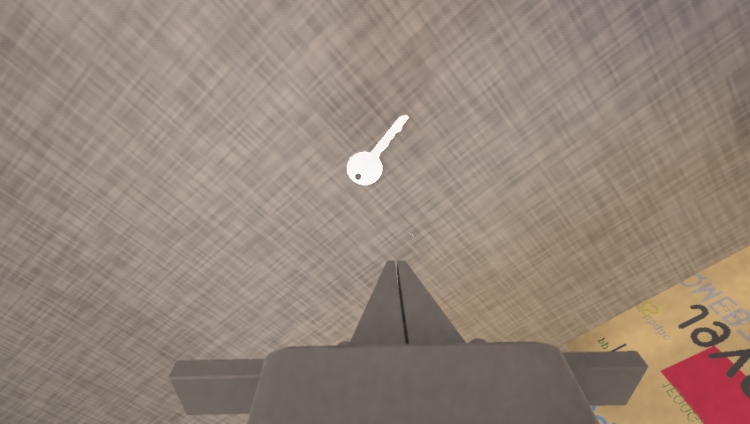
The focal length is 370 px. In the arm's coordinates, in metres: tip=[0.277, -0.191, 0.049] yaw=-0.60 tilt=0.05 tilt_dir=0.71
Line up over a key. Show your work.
Key: at (371, 158)
Going straight down, the gripper lands at: (384, 178)
Offset right in the image ≈ -0.008 m
Offset up in the image ≈ 0.015 m
Image right, in the arm's axes = (cos(yaw), sin(yaw)) = (cos(-0.60), sin(-0.60)) = (0.825, -0.565)
Image up, in the arm's axes = (-sin(yaw), cos(yaw)) = (0.565, 0.825)
Move = offset right * image right + offset up * image up = -0.008 * (0.825, -0.565) + 0.015 * (0.565, 0.825) = (0.002, 0.017) m
Target = tip + move = (0.277, -0.191) + (0.002, 0.017) = (0.279, -0.174) m
Length of the move = sqrt(0.002^2 + 0.017^2) = 0.017 m
Lined up before the move (within 0.02 m)? 0.017 < 0.02, so yes
